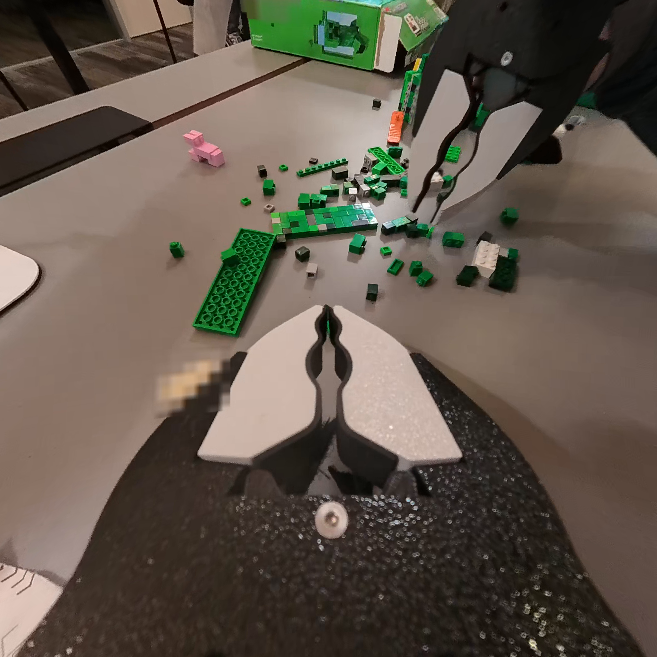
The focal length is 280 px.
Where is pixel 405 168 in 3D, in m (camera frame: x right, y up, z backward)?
(0.089, 0.185, -0.319)

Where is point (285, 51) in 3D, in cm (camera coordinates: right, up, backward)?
(-8.1, 52.8, -52.6)

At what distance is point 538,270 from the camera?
0.236 m

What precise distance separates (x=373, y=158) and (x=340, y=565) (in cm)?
36.0

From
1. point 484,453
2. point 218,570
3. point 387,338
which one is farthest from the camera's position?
point 387,338

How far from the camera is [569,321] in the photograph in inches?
8.19

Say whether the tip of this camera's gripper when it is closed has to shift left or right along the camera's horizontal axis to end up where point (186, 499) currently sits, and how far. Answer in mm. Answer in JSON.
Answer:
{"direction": "left", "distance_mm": 29}

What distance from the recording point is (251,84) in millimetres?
451

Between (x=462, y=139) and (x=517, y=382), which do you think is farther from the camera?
(x=462, y=139)

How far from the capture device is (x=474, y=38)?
0.166m

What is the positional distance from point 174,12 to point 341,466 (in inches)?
194.50

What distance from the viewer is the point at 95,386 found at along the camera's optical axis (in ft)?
0.565

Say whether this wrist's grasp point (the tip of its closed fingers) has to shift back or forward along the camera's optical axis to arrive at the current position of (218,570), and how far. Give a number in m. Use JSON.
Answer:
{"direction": "back", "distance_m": 0.100}

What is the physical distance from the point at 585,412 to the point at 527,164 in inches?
12.04

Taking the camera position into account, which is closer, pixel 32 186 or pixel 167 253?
pixel 167 253

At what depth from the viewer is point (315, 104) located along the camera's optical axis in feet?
1.345

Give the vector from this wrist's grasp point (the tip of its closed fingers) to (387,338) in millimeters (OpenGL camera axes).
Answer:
(22, -13, 40)

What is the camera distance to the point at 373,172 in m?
0.308

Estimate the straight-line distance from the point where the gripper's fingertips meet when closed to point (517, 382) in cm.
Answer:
13.7

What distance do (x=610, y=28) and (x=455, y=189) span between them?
11.2 centimetres

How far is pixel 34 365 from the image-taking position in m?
0.178

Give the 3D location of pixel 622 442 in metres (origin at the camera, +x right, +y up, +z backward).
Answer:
(0.173, -0.067, -0.162)

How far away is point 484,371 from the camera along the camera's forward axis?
0.606 ft

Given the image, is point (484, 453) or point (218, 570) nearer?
point (218, 570)

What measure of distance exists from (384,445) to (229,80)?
609 mm

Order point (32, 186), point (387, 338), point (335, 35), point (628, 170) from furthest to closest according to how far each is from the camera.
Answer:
point (335, 35) > point (628, 170) > point (32, 186) > point (387, 338)

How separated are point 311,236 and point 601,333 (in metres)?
0.239
